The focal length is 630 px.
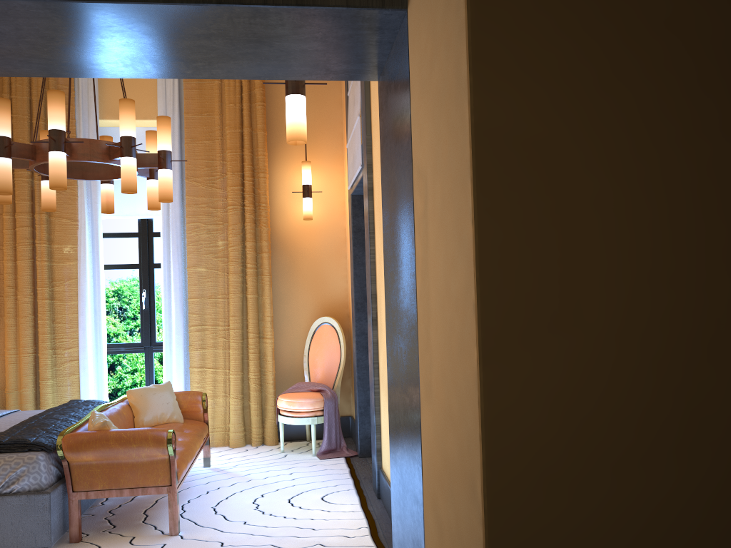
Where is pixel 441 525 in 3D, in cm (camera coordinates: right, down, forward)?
(19, 58, 154)

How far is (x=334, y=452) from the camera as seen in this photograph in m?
5.32

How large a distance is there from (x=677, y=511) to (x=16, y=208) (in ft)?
18.6

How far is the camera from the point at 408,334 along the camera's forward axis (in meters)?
1.89

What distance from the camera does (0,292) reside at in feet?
18.0

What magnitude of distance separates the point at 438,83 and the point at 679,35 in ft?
1.63

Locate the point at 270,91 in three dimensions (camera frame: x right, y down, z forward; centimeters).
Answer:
(-90, -184, 595)

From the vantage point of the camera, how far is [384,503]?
3928mm

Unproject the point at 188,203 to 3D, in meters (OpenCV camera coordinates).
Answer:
(-1.59, -0.75, 5.69)

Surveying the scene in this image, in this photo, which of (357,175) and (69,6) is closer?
(69,6)

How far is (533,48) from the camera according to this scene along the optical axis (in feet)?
4.04

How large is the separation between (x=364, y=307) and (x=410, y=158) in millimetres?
3457

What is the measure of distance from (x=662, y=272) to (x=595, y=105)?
356mm

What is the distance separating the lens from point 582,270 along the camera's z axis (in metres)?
1.24

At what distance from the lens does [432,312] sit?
157cm

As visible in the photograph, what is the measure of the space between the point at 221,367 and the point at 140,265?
129 cm

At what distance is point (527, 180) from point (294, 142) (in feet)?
5.60

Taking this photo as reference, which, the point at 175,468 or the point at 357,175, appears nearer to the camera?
the point at 175,468

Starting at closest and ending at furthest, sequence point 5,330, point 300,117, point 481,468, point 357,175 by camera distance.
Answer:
point 481,468
point 300,117
point 357,175
point 5,330

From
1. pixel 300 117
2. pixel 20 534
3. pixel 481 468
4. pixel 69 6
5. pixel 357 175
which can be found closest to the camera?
pixel 481 468

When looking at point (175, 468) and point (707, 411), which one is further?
point (175, 468)

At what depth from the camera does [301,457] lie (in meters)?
5.20

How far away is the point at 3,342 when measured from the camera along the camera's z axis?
5483mm
